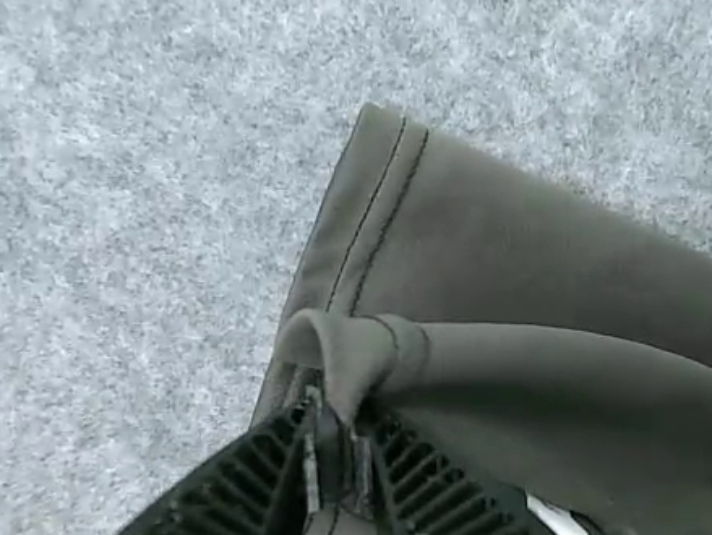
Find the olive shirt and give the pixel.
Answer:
(604, 402)

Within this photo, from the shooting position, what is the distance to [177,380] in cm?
19.9

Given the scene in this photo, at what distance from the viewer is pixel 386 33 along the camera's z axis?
198 mm

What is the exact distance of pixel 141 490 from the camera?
0.199 meters

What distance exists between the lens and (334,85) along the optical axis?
19.8cm

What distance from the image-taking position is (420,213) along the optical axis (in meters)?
0.186

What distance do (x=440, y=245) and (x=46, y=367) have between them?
0.110 m

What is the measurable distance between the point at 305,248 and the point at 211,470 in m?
0.098

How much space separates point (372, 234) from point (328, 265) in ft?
0.046

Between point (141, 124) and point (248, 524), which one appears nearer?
point (248, 524)

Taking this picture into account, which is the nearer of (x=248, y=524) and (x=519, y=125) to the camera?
(x=248, y=524)

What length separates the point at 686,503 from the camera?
180 mm

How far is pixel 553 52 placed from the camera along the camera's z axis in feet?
0.651

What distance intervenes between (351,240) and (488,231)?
0.035 metres

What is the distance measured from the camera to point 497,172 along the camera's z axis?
7.32 inches

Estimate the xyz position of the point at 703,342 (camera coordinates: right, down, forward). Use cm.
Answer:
(8.6, 1.9, 18.2)

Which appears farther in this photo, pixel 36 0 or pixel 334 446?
pixel 36 0

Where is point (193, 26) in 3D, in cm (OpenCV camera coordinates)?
(-4.3, -6.3, 19.8)
